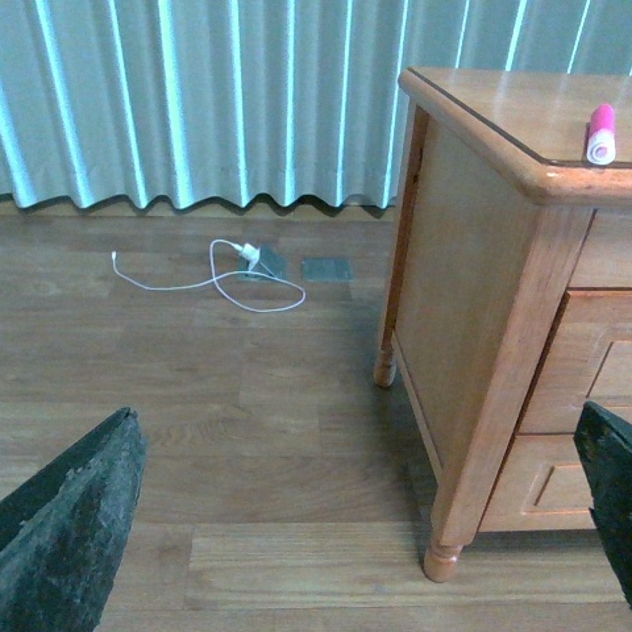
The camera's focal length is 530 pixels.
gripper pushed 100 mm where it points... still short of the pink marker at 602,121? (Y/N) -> Y
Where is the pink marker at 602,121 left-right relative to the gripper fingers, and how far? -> Right by 19.6 cm
